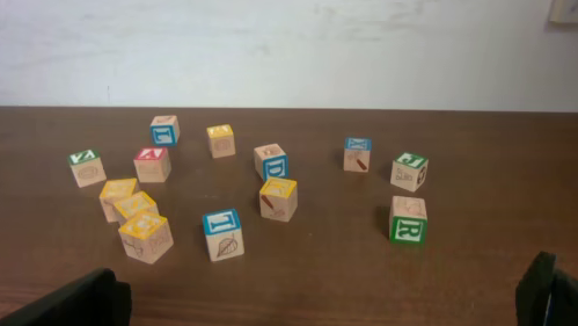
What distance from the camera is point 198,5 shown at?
1.820 ft

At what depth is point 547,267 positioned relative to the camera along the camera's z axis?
0.279ft

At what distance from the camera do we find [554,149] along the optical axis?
0.491m

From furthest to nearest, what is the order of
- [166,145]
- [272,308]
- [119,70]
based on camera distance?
[119,70]
[166,145]
[272,308]

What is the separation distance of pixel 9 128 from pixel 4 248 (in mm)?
310

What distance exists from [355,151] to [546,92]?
381 millimetres

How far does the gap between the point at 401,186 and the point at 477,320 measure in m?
0.172

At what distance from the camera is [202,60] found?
0.599 m

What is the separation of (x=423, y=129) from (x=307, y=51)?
0.212m

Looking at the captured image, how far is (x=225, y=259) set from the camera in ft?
1.105

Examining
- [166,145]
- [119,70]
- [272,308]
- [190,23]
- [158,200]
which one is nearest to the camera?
[272,308]

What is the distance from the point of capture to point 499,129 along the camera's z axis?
0.546m

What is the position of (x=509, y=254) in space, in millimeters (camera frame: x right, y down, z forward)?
(197, 82, 329)

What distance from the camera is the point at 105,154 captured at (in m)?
0.508

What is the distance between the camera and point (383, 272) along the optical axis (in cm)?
31.8

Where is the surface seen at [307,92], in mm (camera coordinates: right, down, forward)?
(31, -116, 614)

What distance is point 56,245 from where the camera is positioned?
360mm

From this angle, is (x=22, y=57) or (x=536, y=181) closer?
(x=536, y=181)

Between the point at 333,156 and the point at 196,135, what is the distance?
205mm

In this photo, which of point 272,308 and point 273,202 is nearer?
point 272,308

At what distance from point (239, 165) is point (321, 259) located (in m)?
0.187

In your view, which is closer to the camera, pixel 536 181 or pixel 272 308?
pixel 272 308

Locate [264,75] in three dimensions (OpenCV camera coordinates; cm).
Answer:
(-3.8, -14.0, 60.5)
